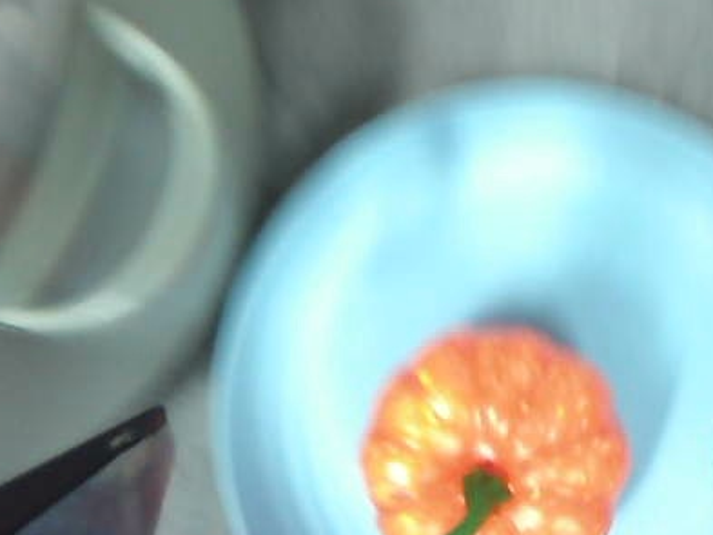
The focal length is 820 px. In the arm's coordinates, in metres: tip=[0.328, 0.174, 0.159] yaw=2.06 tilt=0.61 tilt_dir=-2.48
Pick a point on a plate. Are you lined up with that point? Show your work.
Plate: at (581, 202)
Going straight down, the gripper lands at: (486, 442)
Offset right in the image ~ 0.030 m
Offset up in the image ~ 0.082 m
Image right, in the arm's axes = (cos(yaw), sin(yaw)) = (cos(2.06), sin(2.06)) = (-0.470, 0.883)
Image up, in the arm's axes = (-sin(yaw), cos(yaw)) = (-0.883, -0.470)
Move = offset right * image right + offset up * image up = 0.030 * (-0.470, 0.883) + 0.082 * (-0.883, -0.470) = (-0.087, -0.012) m
New position = tip + move = (0.328, 0.174) + (-0.087, -0.012) = (0.241, 0.162) m
Length of the move = sqrt((-0.087)**2 + (-0.012)**2) = 0.088 m
Lined up (within 0.02 m)? 0.088 >= 0.02, so no
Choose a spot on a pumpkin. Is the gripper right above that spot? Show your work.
Pumpkin: at (492, 456)
Going straight down, the gripper lands at: (486, 442)
Offset right in the image ~ 0.002 m
Offset up in the image ~ -0.005 m
Image right, in the arm's axes = (cos(yaw), sin(yaw)) = (cos(2.06), sin(2.06)) = (-0.470, 0.883)
Image up, in the arm's axes = (-sin(yaw), cos(yaw)) = (-0.883, -0.470)
Move = offset right * image right + offset up * image up = 0.002 * (-0.470, 0.883) + (-0.005) * (-0.883, -0.470) = (0.003, 0.004) m
New position = tip + move = (0.328, 0.174) + (0.003, 0.004) = (0.331, 0.178) m
Length of the move = sqrt(0.003**2 + 0.004**2) = 0.005 m
Lined up (within 0.02 m)? 0.005 < 0.02, so yes
